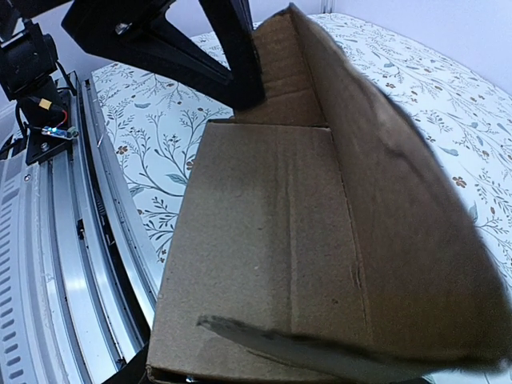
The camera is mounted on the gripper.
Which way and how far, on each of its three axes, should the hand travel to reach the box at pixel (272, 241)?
It's 0.003 m to the right, 0.038 m up and 0.006 m forward.

